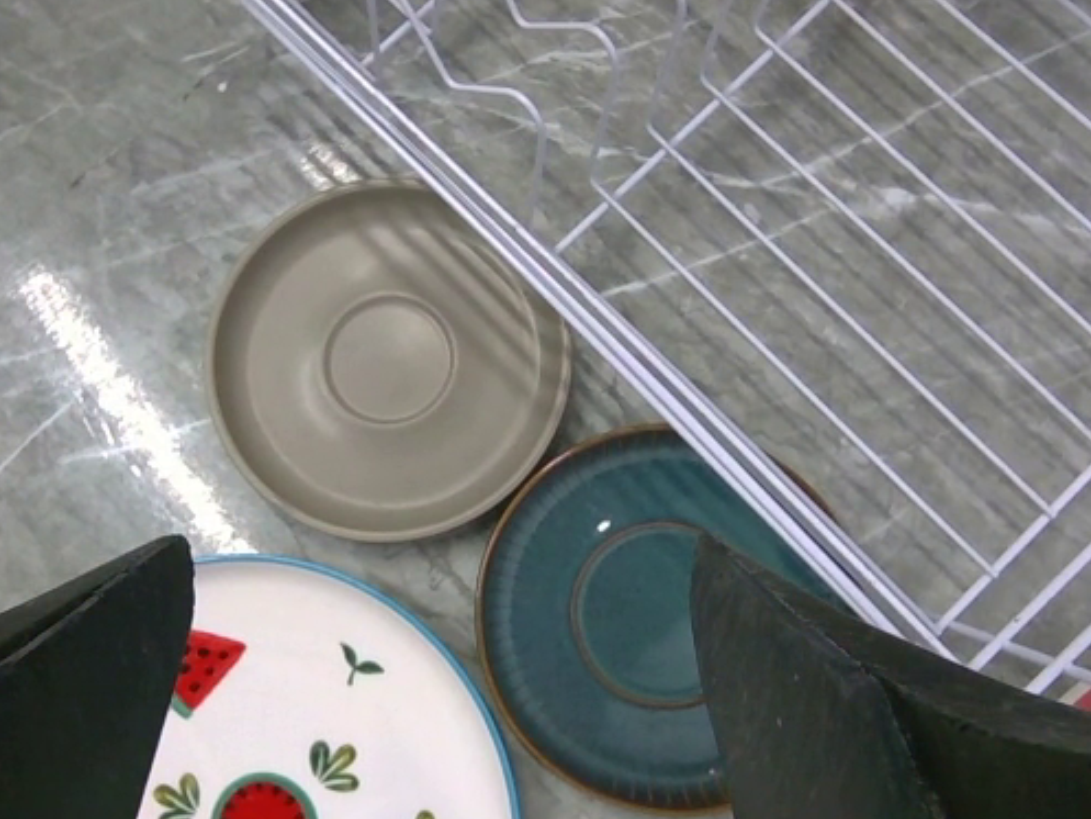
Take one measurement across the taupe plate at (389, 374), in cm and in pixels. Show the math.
Actual span: about 14.1 cm
Edge pixels: (252, 248), (501, 496)
Apparent span = sqrt((501 - 252)^2 + (496 - 248)^2) = 351 px
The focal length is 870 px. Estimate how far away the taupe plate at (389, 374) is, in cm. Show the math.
Depth = focal length * actual span / apparent span = 870 * 14.1 / 351 = 34.9 cm
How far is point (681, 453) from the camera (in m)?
0.328
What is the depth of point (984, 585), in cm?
31.8
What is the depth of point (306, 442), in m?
0.348
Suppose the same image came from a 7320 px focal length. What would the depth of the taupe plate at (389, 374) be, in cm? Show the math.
Depth = focal length * actual span / apparent span = 7320 * 14.1 / 351 = 294.1 cm
